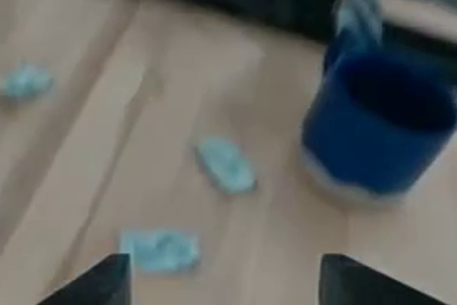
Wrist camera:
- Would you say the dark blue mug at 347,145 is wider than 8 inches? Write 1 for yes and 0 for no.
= 0
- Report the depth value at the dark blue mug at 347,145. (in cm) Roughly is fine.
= 40
